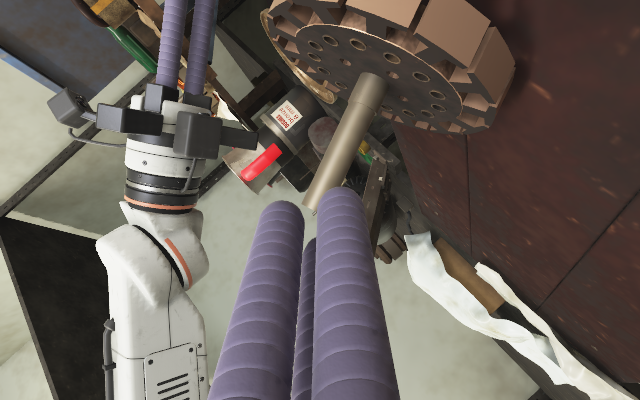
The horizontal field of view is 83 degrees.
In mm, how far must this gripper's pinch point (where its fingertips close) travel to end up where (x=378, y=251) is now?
1219

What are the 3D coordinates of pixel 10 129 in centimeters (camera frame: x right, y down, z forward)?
(-99.2, -22.6, 115.3)

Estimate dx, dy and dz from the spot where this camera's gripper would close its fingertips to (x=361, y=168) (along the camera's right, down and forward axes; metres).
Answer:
(0.107, -0.087, 0.772)

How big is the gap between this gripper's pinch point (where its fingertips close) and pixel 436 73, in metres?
0.092

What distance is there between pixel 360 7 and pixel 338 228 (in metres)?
0.097

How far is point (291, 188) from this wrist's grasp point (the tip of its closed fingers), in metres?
1.646

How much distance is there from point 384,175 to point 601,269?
40.0cm

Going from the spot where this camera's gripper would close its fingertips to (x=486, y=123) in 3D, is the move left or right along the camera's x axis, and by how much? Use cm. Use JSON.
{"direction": "right", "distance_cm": 9.4}

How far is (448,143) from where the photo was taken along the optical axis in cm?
31.9

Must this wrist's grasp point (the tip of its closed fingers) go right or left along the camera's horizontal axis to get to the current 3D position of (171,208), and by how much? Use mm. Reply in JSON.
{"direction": "left", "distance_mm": 129}

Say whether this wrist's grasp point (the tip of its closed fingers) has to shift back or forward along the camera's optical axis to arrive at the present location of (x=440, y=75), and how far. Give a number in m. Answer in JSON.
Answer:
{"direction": "forward", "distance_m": 0.029}

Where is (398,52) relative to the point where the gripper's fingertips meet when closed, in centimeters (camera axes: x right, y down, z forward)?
(3.8, -7.6, 2.6)

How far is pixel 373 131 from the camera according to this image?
2.382 feet

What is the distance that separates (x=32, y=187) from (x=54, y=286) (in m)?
0.355

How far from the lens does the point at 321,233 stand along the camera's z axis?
0.108 metres

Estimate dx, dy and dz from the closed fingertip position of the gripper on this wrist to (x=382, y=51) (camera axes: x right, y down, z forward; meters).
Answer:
(0.032, -0.079, 0.032)

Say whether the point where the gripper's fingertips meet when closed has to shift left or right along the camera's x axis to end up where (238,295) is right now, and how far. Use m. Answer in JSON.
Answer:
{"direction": "left", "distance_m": 0.020}

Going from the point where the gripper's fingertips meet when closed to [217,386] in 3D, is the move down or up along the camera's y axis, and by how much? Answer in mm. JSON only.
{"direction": "down", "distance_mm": 29}

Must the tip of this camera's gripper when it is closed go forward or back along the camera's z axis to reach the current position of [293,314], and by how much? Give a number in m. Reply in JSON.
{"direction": "back", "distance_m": 0.050}

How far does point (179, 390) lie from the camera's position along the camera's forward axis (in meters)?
0.319
